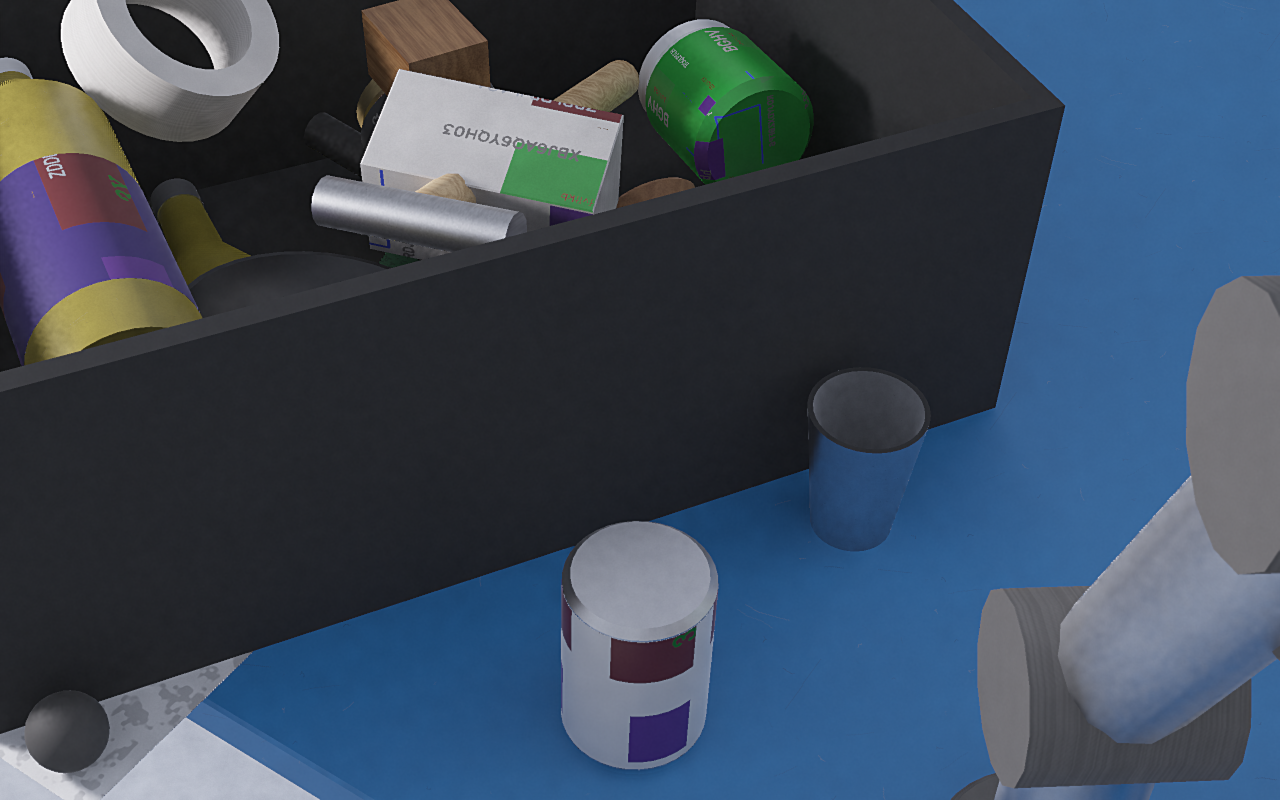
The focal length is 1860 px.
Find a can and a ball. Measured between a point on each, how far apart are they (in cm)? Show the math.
Can: at (636, 643), depth ≈ 85.4 cm
Ball: at (67, 731), depth ≈ 89.0 cm
Gap across the image ≈ 27.6 cm
Depth gap = 89.0 - 85.4 = 3.6 cm
Total distance = √(gap across the image² + depth gap²) = √(27.6² + 3.6²) = 27.8 cm
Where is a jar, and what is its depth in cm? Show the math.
Position in the image: (723, 102)
Edges: (674, 149), (771, 60)
Apparent span = √((771 - 674)² + (149 - 60)²) = 132 px
Actual span ≈ 7.9 cm
Depth = focal length · actual span / apparent span = 1860 · 7.9 / 132 = 111.3 cm
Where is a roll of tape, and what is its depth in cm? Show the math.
Position in the image: (162, 81)
Edges: (71, 71), (271, 71)
Apparent span = 271 - 71 = 200 px
Actual span ≈ 10.9 cm
Depth = focal length · actual span / apparent span = 1860 · 10.9 / 200 = 101.4 cm
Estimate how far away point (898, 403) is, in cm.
101.8
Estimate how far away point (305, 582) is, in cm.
95.6
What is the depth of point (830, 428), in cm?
103.2
